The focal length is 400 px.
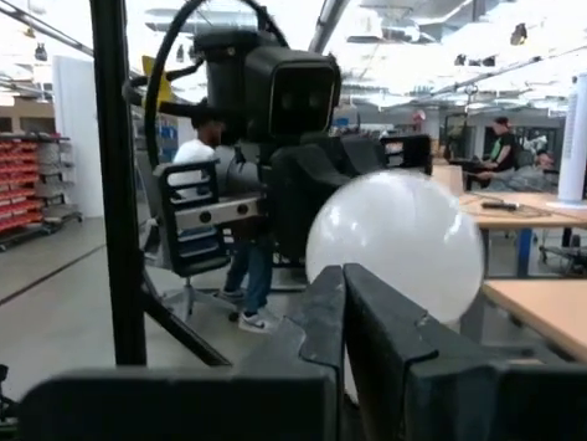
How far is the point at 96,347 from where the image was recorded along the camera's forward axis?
2.154 m

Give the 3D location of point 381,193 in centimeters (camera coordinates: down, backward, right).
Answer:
(-0.9, -12.8, 2.8)

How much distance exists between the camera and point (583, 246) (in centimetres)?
338.5

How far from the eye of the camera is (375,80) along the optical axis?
477.8 cm

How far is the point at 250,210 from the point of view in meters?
0.210

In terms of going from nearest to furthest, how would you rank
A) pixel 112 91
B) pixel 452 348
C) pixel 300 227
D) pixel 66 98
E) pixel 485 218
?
pixel 452 348
pixel 300 227
pixel 112 91
pixel 485 218
pixel 66 98

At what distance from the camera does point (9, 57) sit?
14.446 feet

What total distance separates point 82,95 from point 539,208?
473.8 centimetres

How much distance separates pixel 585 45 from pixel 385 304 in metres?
5.772

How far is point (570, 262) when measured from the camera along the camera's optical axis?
342.9cm

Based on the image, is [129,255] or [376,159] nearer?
[376,159]

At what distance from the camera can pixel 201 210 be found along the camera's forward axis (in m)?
0.196

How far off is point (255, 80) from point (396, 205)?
13.6cm

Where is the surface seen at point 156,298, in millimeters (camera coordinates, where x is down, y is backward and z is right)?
(111, -571, -193)

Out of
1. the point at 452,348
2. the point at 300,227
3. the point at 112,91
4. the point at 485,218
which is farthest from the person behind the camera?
the point at 485,218

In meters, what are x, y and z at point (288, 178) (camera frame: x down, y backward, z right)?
(-0.021, -0.203, -0.002)

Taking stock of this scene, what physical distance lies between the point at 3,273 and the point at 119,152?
137.09 inches

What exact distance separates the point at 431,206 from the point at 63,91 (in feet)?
17.459

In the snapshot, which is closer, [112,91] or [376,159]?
[376,159]

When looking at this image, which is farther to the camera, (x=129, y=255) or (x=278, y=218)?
(x=129, y=255)

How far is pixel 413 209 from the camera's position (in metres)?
0.124

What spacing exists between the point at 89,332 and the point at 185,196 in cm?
247.0

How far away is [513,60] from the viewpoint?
474.0 cm
